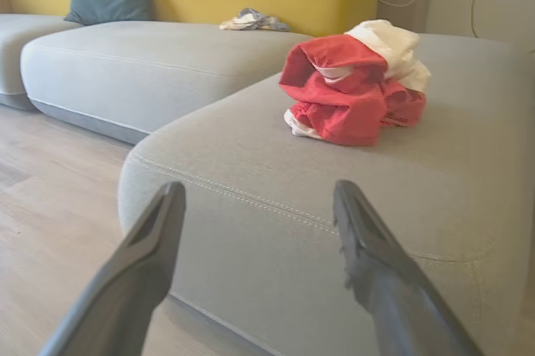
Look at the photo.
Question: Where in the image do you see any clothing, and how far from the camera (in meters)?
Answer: (350, 89), 0.50 meters

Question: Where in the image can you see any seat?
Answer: (458, 135)

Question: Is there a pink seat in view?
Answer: no

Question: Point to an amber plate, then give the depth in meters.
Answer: There isn't an amber plate in this view.

